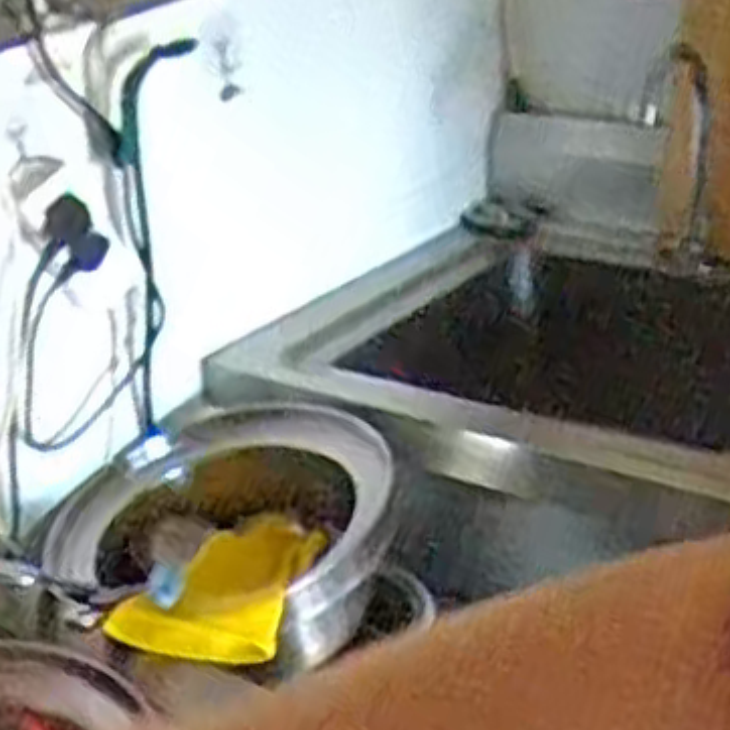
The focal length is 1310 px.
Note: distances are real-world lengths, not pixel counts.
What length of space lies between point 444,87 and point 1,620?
43.80 inches

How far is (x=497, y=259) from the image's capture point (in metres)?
1.933

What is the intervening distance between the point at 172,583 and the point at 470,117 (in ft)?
3.744

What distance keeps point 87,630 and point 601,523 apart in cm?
49.5

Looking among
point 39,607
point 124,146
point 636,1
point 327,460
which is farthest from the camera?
point 636,1

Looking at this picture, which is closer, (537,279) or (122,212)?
(122,212)

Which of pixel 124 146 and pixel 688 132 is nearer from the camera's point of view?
pixel 124 146

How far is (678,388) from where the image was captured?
6.430ft

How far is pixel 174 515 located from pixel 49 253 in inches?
11.91

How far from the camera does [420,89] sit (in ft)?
6.305

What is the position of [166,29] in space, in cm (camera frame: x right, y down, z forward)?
(-21.1, -35.7, 137.4)

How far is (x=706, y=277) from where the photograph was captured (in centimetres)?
185.8

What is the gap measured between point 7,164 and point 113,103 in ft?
0.459

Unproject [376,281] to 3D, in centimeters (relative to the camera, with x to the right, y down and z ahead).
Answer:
(1.9, -14.3, 225.0)

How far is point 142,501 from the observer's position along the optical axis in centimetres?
126.9

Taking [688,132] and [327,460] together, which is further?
[688,132]

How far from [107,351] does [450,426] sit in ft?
1.117

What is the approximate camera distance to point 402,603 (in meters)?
1.355

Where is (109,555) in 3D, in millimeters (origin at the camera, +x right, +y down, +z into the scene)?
(-238, 178, 1214)

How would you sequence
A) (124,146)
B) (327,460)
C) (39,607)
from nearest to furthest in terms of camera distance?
(39,607)
(124,146)
(327,460)

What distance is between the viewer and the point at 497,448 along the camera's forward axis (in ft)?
4.073

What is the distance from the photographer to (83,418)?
1.258 metres

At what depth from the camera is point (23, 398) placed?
119.2 cm
